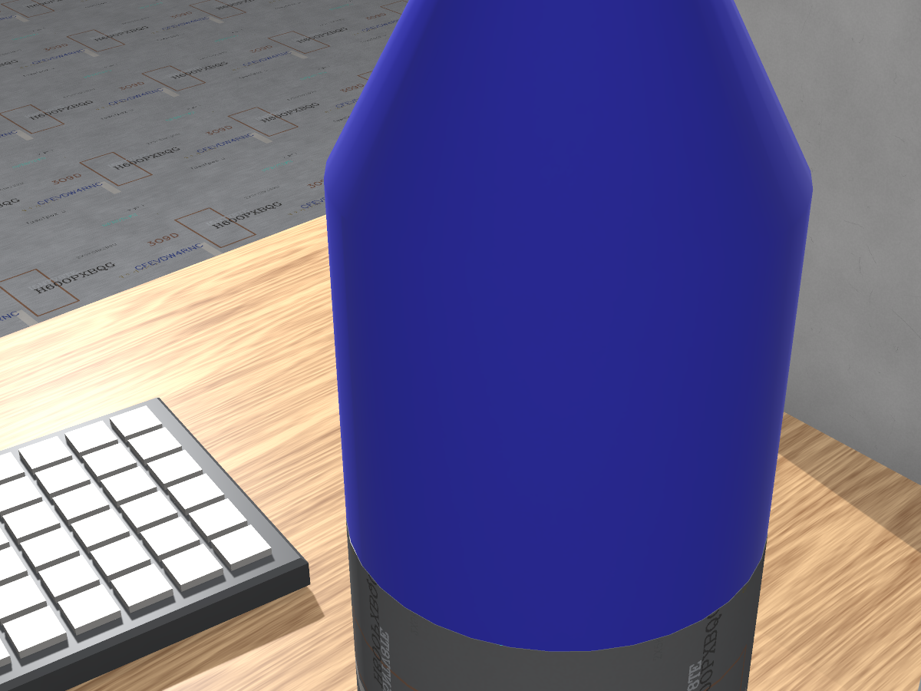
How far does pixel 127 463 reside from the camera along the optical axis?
1.784 feet

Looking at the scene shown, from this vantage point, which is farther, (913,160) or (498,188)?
(913,160)

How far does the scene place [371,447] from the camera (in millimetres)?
257

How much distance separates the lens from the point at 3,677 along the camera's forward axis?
1.476ft

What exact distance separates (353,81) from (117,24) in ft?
2.569

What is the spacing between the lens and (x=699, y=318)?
0.742 ft

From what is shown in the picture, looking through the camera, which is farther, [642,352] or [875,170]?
[875,170]

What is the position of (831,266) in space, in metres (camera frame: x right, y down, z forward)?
(0.146, -0.031, 0.551)

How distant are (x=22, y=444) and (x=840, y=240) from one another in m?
0.333

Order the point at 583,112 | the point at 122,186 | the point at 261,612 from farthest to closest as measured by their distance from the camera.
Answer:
the point at 122,186 > the point at 261,612 > the point at 583,112

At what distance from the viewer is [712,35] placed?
224mm

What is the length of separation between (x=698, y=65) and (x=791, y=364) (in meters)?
0.382

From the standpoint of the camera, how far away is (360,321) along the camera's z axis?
0.245 meters

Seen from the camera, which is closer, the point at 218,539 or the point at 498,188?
the point at 498,188

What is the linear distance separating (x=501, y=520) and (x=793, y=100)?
340 mm

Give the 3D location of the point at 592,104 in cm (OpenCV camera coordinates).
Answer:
(2.0, -3.7, 21.6)

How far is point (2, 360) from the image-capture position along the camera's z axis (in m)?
0.642

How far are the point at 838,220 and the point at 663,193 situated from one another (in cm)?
34.2

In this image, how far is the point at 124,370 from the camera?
0.633m

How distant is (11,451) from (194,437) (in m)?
0.072

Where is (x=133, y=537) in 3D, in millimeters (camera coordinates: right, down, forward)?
(-118, 69, 505)

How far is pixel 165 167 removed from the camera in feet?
9.604

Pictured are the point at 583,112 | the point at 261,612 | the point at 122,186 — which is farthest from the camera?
the point at 122,186
